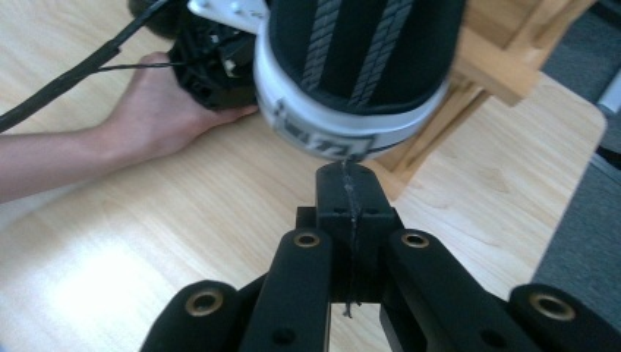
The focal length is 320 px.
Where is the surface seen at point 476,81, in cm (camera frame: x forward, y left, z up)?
(16.9, -8.9, 5.0)

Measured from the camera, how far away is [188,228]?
0.306 m

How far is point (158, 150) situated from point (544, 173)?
0.416 m

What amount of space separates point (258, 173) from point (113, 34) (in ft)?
0.816

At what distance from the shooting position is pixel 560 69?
1257 mm

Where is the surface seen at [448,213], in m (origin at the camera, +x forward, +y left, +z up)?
(0.338, -0.148, -0.040)

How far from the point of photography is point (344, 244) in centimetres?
8.1

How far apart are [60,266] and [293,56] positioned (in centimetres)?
30.4

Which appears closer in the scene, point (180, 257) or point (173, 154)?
point (180, 257)

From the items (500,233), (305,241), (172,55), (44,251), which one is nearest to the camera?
(305,241)

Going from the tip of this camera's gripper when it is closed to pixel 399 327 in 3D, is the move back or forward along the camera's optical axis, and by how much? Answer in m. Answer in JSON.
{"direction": "back", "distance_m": 0.041}

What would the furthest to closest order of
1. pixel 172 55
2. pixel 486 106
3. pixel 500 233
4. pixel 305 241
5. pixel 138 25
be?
pixel 486 106 → pixel 500 233 → pixel 172 55 → pixel 138 25 → pixel 305 241

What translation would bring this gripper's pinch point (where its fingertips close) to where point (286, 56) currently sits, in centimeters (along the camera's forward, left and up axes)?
(0.1, 1.7, 4.9)

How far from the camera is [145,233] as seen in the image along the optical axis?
30.0 centimetres

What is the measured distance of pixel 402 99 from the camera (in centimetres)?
11.5

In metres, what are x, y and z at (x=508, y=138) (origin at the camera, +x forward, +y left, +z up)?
(0.380, -0.239, 0.044)

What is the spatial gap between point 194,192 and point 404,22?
0.271 metres

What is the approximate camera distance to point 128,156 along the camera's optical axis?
0.268m

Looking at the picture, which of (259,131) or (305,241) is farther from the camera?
(259,131)

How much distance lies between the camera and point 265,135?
1.142 ft

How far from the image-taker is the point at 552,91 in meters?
0.413

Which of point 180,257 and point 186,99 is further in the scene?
point 180,257

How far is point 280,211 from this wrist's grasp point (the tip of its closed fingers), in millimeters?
213

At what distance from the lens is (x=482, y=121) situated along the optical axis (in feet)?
1.261

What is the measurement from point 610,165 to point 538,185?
109.3cm

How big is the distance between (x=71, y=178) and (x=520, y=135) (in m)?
0.468

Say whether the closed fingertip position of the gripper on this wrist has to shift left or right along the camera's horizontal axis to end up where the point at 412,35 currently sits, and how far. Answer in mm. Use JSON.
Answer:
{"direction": "right", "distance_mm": 24}
